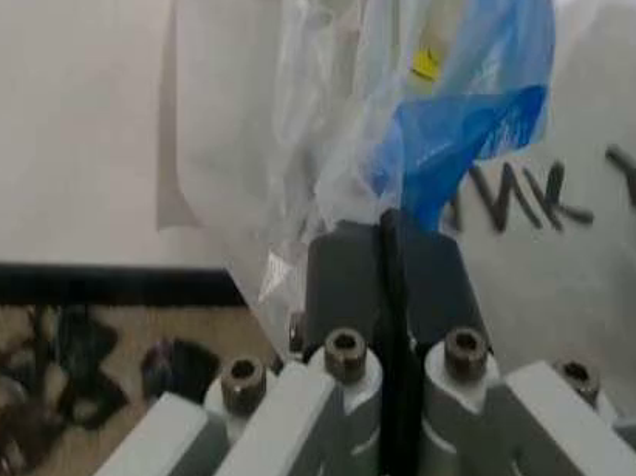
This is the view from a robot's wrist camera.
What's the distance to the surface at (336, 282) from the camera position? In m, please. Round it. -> 0.10 metres.
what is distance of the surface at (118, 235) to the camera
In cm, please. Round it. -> Around 57 centimetres.
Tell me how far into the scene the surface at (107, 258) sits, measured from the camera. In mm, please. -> It's 585 millimetres away.
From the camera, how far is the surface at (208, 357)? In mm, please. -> 616 millimetres from the camera.
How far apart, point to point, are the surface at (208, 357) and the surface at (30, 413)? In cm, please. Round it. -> That's roughly 19 centimetres.
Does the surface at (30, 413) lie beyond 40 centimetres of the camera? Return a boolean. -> True
